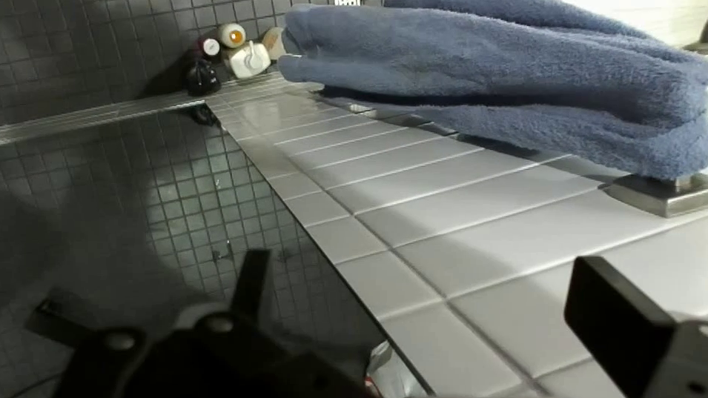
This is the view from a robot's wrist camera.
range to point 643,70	346 mm.
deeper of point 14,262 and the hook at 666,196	Point 14,262.
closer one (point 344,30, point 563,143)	Point 563,143.
